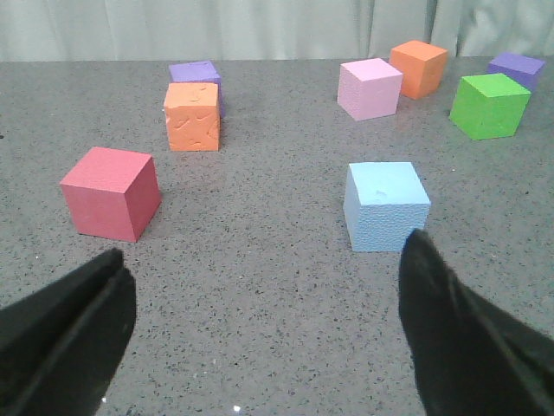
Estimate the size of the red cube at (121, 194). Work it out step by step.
Actual span ≈ 9.4 cm
Opposite edges: (61, 186), (160, 200)
Span in pixels = sqrt((160 - 61)^2 + (200 - 186)^2) = 100 px
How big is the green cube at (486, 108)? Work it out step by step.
Actual span ≈ 9.3 cm
Opposite edges: (474, 139), (501, 74)
Span in pixels = sqrt((501 - 474)^2 + (139 - 74)^2) = 70 px
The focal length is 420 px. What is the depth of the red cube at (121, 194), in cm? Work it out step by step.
Distance from the camera = focal length * actual span / span in pixels = 420 * 9.4 / 100 = 39.5 cm
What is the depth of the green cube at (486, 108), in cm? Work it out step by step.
Distance from the camera = focal length * actual span / span in pixels = 420 * 9.3 / 70 = 55.8 cm
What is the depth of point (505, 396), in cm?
6.8
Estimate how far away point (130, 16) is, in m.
0.701
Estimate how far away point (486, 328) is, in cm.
7.4
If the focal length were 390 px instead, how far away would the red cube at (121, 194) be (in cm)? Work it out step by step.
Distance from the camera = focal length * actual span / span in pixels = 390 * 9.4 / 100 = 36.7 cm
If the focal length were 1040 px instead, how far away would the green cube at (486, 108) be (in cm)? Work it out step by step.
Distance from the camera = focal length * actual span / span in pixels = 1040 * 9.3 / 70 = 138.2 cm
